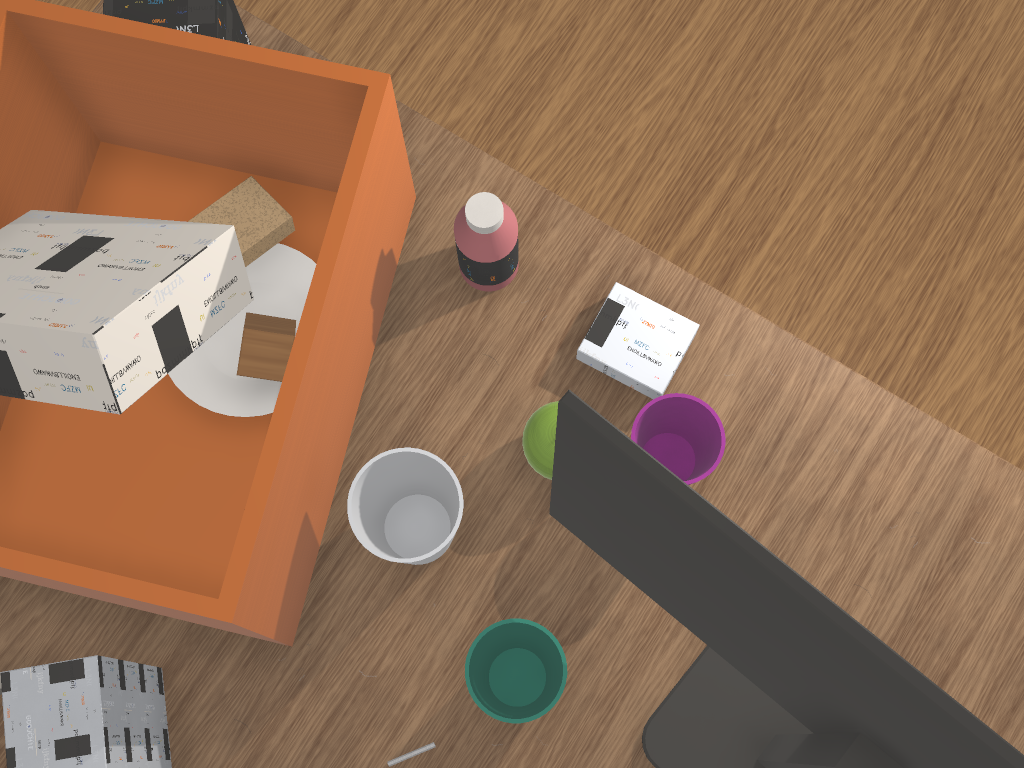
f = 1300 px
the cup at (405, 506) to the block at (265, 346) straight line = 17.3 centimetres
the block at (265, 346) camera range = 105.2 centimetres
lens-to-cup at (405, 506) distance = 107.3 centimetres
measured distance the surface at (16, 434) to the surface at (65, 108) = 27.5 centimetres
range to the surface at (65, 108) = 108.3 centimetres
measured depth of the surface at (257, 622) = 90.8 centimetres
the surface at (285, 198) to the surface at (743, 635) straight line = 59.1 centimetres
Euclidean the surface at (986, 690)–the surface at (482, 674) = 40.0 centimetres
